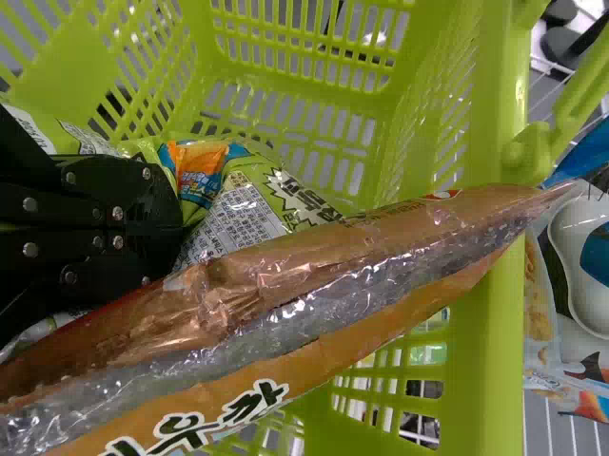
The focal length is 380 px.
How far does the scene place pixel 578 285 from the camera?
27.4cm

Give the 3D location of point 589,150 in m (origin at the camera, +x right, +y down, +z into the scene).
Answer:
(0.239, -0.064, 0.316)

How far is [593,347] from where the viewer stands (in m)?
0.258

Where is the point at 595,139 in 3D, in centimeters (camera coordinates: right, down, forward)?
(24.4, -7.4, 31.7)

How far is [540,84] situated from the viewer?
65.33 inches

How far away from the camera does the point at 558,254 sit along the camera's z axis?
29.3cm

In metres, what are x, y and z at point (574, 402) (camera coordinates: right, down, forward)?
(0.217, 0.145, 0.304)

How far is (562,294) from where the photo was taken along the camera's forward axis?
28.3cm

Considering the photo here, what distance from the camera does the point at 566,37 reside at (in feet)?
5.987

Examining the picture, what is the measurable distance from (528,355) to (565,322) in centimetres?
4.2

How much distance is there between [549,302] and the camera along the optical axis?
0.291m

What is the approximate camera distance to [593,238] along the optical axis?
273 millimetres

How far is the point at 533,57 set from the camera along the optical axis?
66.58 inches
